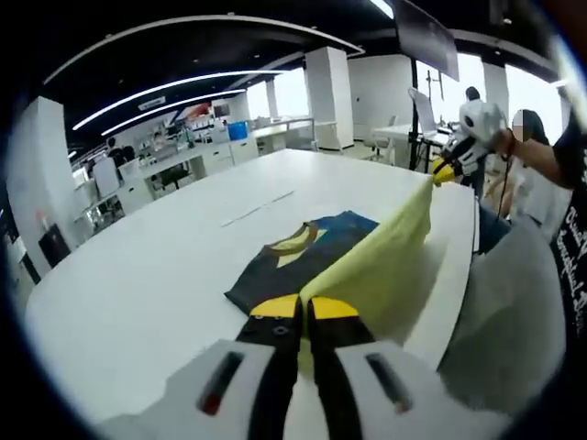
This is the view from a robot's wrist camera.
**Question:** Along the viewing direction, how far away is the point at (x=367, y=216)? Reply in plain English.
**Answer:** Maybe 49.5 cm.

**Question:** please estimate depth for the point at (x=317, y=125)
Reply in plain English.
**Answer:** Close to 345.9 cm.

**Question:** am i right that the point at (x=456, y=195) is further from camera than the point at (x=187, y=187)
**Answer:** No.

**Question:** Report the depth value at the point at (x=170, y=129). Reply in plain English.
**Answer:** It's about 454.3 cm away.

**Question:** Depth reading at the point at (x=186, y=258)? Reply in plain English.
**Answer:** I'd estimate 41.7 cm.

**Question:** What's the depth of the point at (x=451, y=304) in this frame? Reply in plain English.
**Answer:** The point at (x=451, y=304) sits about 23.2 cm away.

